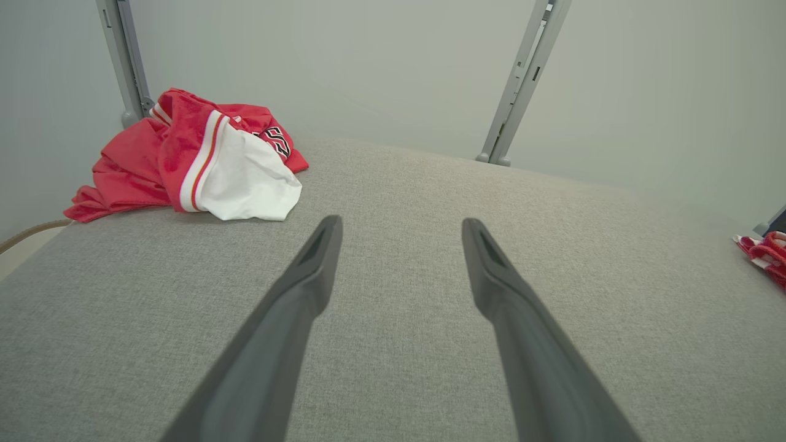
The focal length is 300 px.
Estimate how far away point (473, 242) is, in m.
0.093
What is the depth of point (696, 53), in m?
0.720
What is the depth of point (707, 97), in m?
0.779
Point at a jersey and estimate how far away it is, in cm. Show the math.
Position in the image: (184, 153)
Endpoints: (185, 91), (186, 211)
Apparent size = sqrt((186 - 185)^2 + (211 - 91)^2) = 120 px
True size ≈ 11.9 cm
Distance from the camera = focal length * true size / apparent size = 300 * 11.9 / 120 = 29.8 cm
